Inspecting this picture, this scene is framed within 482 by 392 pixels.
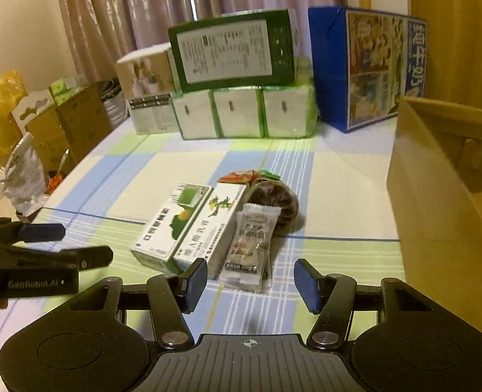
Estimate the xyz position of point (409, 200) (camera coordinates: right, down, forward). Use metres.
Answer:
(0.166, 0.004, 0.213)

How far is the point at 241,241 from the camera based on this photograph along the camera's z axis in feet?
0.826

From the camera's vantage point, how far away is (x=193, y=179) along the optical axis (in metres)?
0.389

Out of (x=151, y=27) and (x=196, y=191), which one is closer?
(x=196, y=191)

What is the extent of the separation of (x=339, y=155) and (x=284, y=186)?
0.162m

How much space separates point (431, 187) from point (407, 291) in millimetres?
134

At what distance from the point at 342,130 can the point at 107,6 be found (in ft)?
5.421

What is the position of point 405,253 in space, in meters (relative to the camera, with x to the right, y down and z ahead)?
(0.167, 0.058, 0.219)

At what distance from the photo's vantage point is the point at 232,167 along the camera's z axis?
0.398 metres

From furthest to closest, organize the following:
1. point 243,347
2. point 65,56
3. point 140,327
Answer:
point 65,56 > point 140,327 > point 243,347

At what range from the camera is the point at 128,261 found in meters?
0.285

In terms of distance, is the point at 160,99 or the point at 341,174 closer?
the point at 341,174

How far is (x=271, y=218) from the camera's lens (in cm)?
25.8

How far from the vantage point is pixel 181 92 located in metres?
0.437

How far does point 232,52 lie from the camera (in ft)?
1.196

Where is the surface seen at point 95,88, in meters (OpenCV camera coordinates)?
(-0.806, -0.596, 1.166)

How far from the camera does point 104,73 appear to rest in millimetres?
1504

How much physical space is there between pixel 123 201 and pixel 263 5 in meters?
1.245

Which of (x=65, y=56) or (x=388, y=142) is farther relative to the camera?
(x=65, y=56)

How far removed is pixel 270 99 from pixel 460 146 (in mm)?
299

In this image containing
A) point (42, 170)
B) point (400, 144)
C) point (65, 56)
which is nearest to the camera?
point (400, 144)

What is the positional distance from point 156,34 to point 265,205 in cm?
147.9

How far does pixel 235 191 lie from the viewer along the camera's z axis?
0.308 meters
